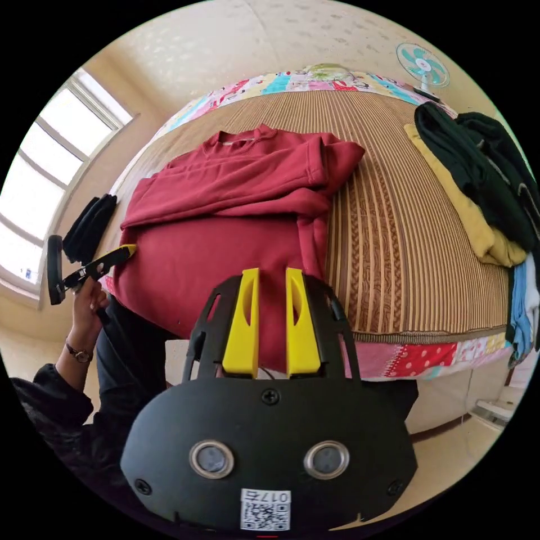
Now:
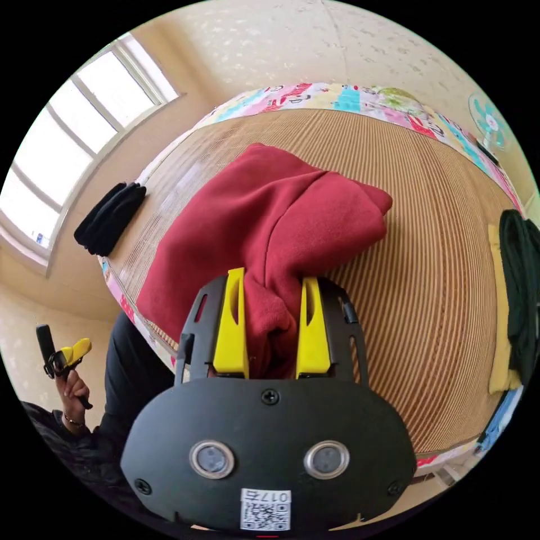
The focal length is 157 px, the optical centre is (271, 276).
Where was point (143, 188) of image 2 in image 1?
[115, 197]
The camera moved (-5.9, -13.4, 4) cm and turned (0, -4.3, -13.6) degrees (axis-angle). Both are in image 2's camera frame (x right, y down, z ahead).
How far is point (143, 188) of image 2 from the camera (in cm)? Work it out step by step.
In image 1: (115, 197)
Lens distortion: too large to triangulate
Estimated depth ≈ 37.8 cm
